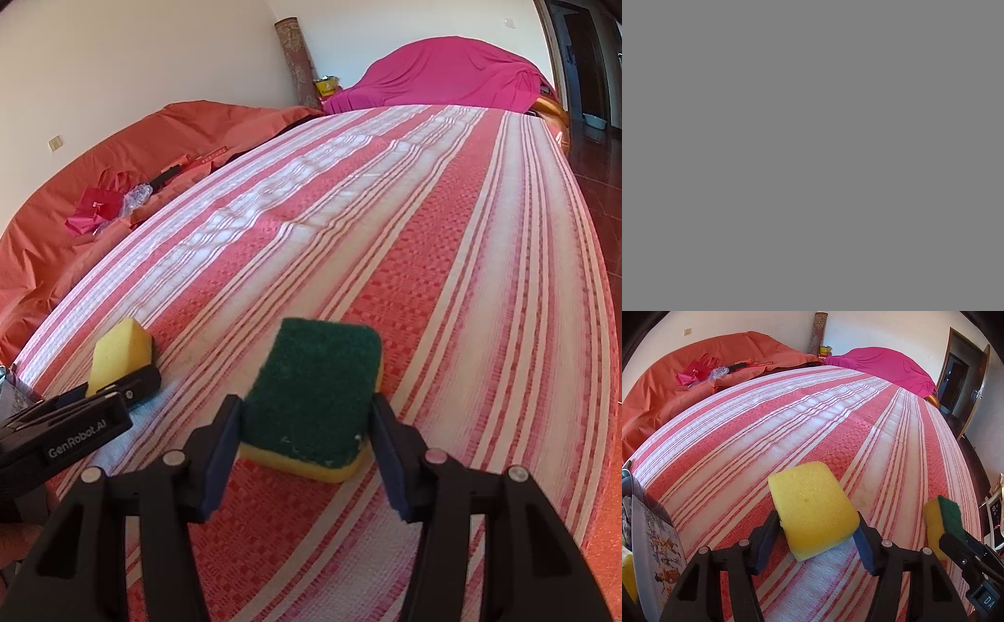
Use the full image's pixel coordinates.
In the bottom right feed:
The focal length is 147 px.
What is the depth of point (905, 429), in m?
0.272
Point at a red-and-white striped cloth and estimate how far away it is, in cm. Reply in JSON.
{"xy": [860, 426], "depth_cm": 24.7}
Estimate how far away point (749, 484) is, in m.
0.145
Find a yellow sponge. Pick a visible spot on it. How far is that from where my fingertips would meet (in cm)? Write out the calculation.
Where the fingertips would meet: pixel (814, 514), depth ≈ 13.1 cm
Yellow sponge: pixel (813, 507), depth ≈ 9.8 cm
Ahead = object depth - fingertip depth = 9.8 - 13.1 = -3.3 cm
Right of the fingertips ≈ 0.0 cm
Down from the fingertips ≈ -1.3 cm
Total distance = √(ahead² + right² + down²) = √((-3.3)² + 0.0² + (-1.3)²) = 3.5 cm
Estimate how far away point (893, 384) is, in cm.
68.0
